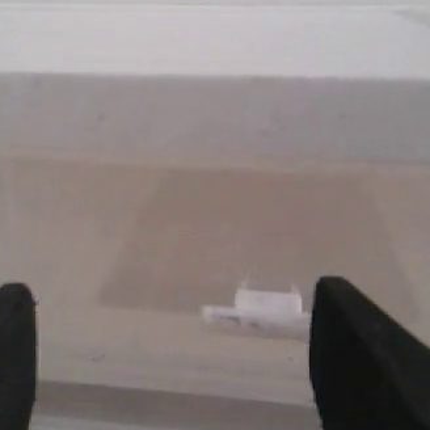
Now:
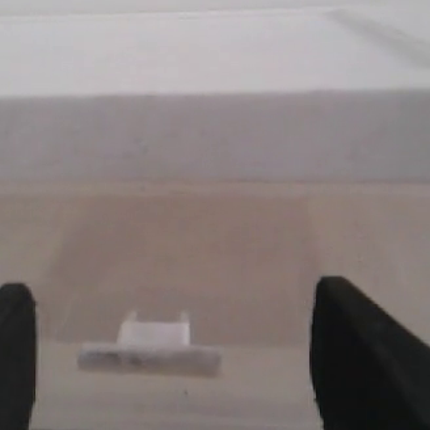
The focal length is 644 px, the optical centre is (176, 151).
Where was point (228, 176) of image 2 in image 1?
[350, 157]
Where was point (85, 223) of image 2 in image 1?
[196, 198]
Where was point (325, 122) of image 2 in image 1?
out of view
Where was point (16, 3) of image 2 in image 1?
out of view
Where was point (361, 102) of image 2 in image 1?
out of view
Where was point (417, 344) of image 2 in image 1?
on the gripper
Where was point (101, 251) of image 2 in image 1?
[209, 225]
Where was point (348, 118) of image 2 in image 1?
out of view
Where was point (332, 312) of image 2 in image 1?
on the gripper
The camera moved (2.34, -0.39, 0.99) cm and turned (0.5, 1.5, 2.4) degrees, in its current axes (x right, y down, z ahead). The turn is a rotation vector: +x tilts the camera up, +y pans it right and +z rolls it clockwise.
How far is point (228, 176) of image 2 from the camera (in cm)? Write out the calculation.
Same point in image 1: (350, 157)
Lens distortion: small
Without the rotation = (350, 157) rotated by (-0.5, -1.5, -2.4) degrees = (332, 156)
Parallax in x = 332 − 228 = 104 px
Pixels from centre = 332 − 176 = 156 px
Depth = (focal length × move right − pixels from centre × move ahead) / parallax = (644 × 2.34 − 156 × 0.99) / 104 = (1506.96 − 154.44) / 104 = 1352.52 / 104 = 13.0 cm
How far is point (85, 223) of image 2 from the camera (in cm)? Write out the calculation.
Same point in image 1: (196, 198)
Lens distortion: small
Without the rotation = (196, 198) rotated by (-0.5, -1.5, -2.4) degrees = (181, 203)
Parallax in x = 181 − 85 = 96 px
Pixels from centre = 181 − 176 = 5 px
Depth = (focal length × move right − pixels from centre × move ahead) / parallax = (644 × 2.34 − 5 × 0.99) / 96 = (1506.96 − 4.95) / 96 = 1502.01 / 96 = 15.6 cm
